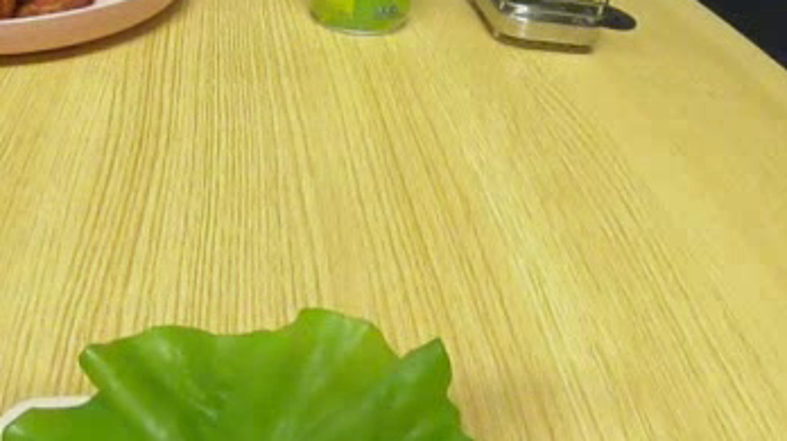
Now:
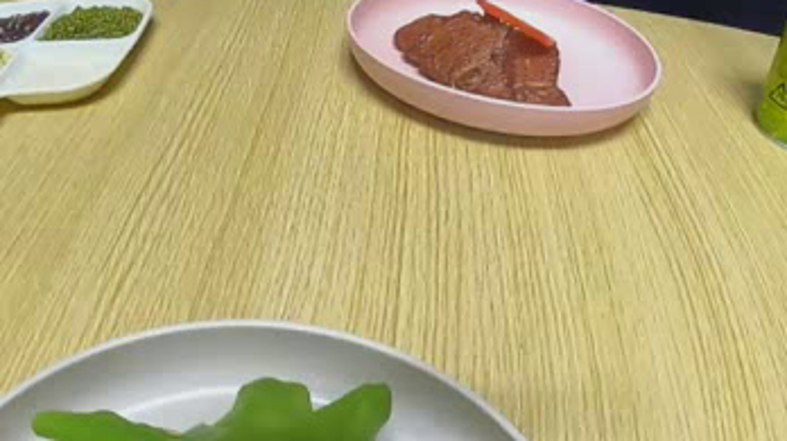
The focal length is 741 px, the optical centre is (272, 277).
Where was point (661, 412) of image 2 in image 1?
[14, 274]
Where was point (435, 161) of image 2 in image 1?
out of view
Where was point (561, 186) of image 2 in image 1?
[34, 91]
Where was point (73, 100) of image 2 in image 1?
out of view
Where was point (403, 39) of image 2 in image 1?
out of view
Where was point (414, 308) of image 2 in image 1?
out of view
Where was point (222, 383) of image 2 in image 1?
out of view
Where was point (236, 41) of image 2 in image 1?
out of view
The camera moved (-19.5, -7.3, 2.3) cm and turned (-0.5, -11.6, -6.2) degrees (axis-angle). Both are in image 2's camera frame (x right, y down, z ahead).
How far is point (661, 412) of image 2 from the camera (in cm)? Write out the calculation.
In image 1: (14, 274)
Lens distortion: too large to triangulate
Depth ~ 26.1 cm
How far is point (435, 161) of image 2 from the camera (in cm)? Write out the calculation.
In image 1: out of view, so can't triangulate
Depth ~ 39.4 cm
